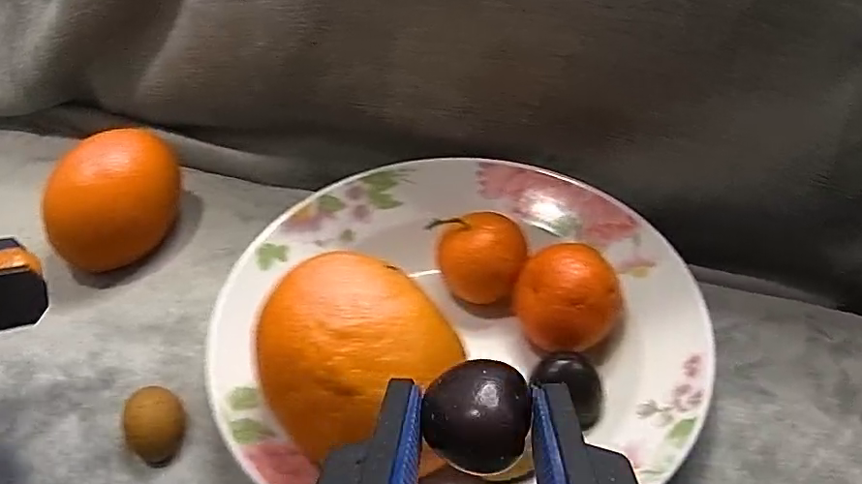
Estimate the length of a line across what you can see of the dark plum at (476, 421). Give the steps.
Actual span ≈ 2.5 cm
Endpoints: (476, 360), (476, 474)
Span in the image = 474 − 360 = 114 px
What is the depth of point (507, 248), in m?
0.227
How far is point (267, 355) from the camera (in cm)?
15.3
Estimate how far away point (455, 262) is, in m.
0.229
